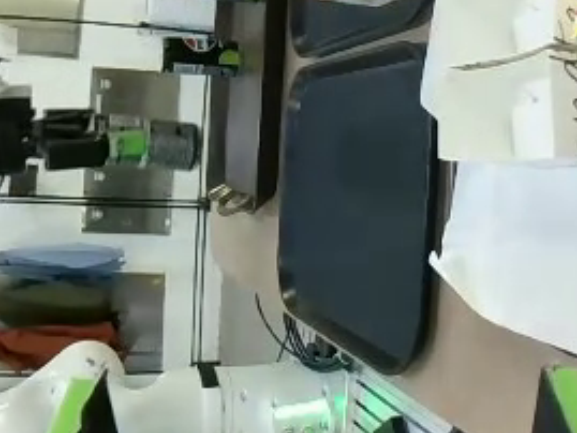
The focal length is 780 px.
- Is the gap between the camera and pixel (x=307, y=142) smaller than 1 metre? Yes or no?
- yes
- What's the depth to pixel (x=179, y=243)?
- approx. 3.94 metres
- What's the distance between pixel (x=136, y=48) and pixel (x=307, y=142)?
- approx. 3.18 metres
